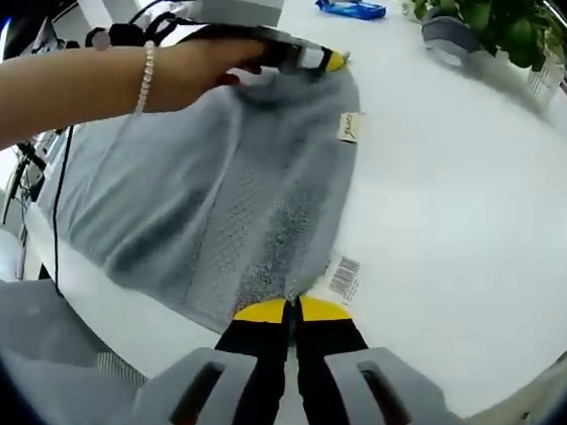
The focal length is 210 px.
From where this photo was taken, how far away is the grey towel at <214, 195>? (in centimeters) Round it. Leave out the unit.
16
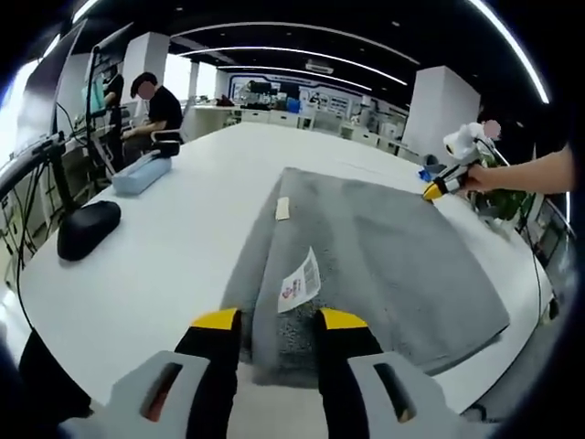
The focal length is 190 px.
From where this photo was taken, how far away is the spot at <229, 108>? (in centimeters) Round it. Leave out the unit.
254
